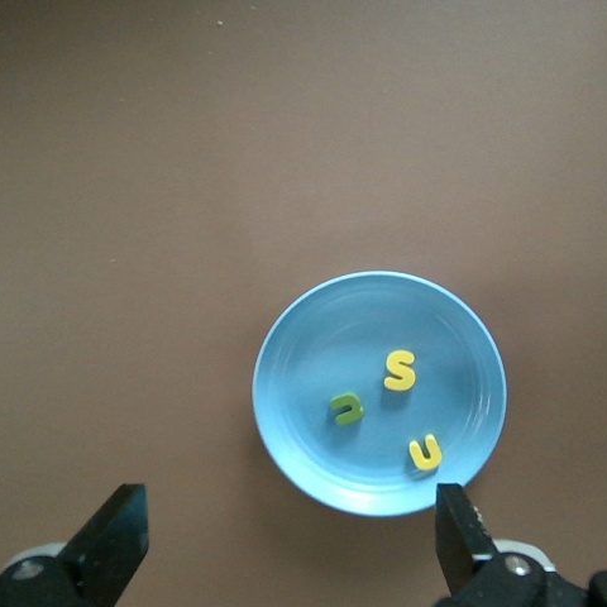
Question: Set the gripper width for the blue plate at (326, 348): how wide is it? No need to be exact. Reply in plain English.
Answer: To fit around the blue plate at (326, 348), the fingers should spread 0.20 metres.

